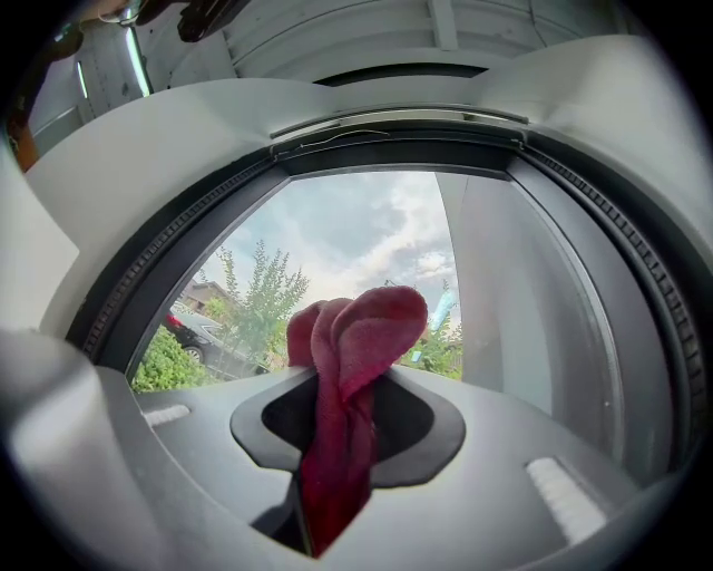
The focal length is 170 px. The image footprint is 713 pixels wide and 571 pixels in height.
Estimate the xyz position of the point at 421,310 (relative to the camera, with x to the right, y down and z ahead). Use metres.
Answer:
(0.034, 0.015, 0.082)

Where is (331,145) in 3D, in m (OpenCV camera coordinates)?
(-0.061, -0.341, 0.353)

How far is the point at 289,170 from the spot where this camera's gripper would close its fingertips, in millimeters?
574

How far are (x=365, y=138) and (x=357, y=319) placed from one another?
42.2 centimetres

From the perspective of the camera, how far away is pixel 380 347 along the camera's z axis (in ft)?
0.267

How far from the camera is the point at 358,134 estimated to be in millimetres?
326

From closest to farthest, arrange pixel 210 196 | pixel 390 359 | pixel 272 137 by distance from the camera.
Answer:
pixel 390 359
pixel 210 196
pixel 272 137

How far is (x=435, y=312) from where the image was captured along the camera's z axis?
204.6cm

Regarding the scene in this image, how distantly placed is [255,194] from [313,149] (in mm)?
193

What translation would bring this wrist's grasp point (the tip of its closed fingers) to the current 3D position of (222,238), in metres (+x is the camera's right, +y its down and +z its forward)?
(-0.310, -0.156, 0.226)

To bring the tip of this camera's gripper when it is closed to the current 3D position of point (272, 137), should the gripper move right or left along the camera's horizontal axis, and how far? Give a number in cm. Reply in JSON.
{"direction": "left", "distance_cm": 26.2}

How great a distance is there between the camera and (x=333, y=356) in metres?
0.092

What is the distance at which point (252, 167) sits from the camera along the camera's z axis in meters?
0.358

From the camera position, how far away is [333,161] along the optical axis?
412 mm

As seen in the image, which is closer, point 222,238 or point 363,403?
point 363,403

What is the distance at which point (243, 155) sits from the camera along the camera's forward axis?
352 millimetres

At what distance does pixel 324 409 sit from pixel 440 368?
216.5 centimetres

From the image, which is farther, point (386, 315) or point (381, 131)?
point (381, 131)

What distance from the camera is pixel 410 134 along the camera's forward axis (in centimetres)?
29.4

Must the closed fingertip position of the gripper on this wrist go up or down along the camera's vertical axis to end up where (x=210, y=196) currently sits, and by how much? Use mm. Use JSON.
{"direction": "up", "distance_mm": 235}

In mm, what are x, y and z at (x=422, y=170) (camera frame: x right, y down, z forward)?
(189, -314, 407)

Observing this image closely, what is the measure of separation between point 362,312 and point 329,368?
37 mm

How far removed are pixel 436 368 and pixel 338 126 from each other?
223.9cm

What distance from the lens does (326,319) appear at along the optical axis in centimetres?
10.3

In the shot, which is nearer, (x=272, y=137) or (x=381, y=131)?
(x=381, y=131)

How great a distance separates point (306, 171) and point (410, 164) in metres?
0.311

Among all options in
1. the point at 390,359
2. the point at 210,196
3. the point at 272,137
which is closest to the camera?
the point at 390,359
